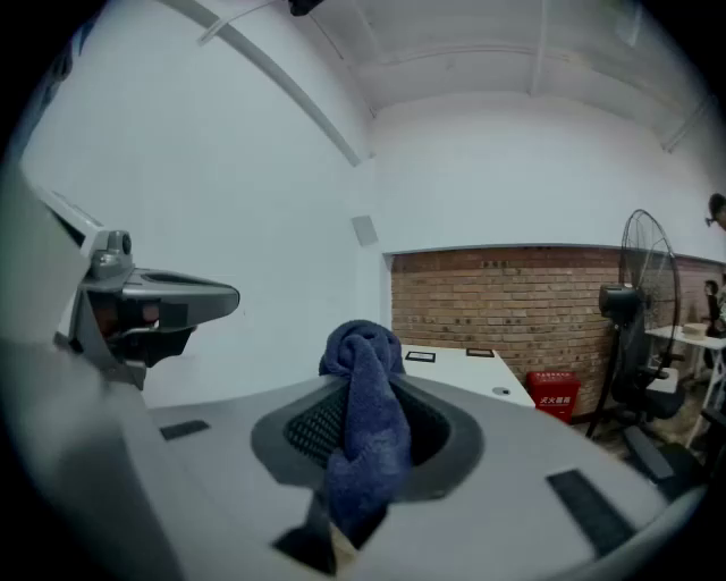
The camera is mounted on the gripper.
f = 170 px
1. I need to know if point (442, 227) is closer than 54 inches to the camera. Return a boolean.
true
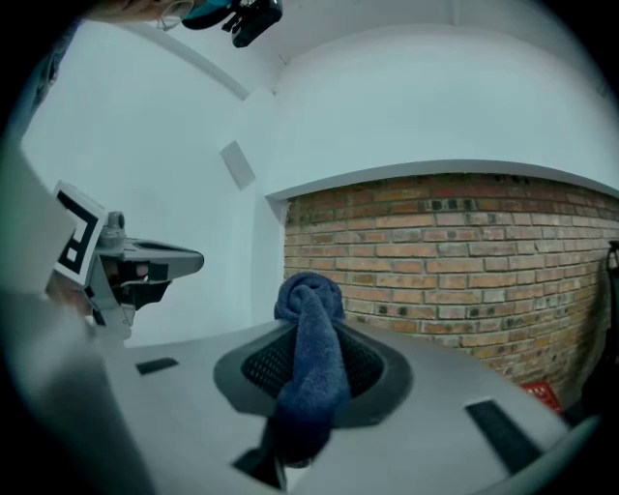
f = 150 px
2. I need to know if point (439, 244) is closer than 7.5 inches to the camera. Return a boolean.
false
